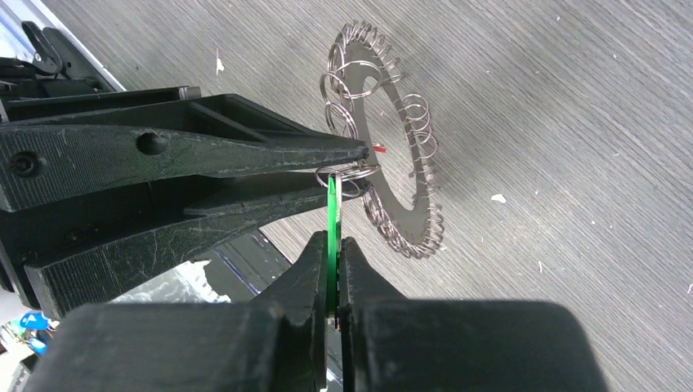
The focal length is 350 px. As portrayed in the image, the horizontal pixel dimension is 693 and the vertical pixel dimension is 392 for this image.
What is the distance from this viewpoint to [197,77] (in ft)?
1.145

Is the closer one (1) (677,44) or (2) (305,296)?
(2) (305,296)

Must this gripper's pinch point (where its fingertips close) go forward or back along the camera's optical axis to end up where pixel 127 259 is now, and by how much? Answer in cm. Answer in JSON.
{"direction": "back", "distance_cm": 2.7}

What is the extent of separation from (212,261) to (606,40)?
403 millimetres

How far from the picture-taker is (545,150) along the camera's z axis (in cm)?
26.0

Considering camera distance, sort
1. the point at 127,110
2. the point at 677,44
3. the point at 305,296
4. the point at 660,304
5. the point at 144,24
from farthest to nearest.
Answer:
the point at 144,24 → the point at 660,304 → the point at 677,44 → the point at 127,110 → the point at 305,296

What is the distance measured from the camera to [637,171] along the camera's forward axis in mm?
243

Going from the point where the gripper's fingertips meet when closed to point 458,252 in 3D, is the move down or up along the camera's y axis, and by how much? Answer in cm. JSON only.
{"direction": "down", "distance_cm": 2.7}

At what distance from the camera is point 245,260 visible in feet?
1.265

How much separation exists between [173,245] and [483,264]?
9.82 inches

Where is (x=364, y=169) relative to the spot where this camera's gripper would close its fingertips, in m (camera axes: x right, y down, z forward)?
(0.013, -0.032, 0.008)

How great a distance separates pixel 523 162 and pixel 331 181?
0.668 feet

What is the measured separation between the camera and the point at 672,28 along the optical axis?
8.60 inches

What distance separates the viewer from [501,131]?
10.51 inches

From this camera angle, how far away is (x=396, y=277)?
1.079ft

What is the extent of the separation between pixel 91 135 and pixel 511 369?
122 millimetres

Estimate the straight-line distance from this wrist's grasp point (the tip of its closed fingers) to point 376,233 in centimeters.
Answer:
17.9

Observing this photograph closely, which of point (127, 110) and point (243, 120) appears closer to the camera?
point (127, 110)

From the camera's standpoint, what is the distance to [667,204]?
0.242 metres

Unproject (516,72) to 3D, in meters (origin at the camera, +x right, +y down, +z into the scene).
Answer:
(0.126, -0.093, 0.253)

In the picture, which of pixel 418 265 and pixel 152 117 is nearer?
pixel 152 117

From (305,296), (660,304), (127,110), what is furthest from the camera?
(660,304)

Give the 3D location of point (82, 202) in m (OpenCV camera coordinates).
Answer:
(-0.090, 0.001, 0.122)

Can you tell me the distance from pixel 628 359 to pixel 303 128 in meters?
0.314

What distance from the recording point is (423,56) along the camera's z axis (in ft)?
0.894

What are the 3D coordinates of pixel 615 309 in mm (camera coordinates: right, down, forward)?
(212, 84, 271)

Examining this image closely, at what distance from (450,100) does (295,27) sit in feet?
0.479
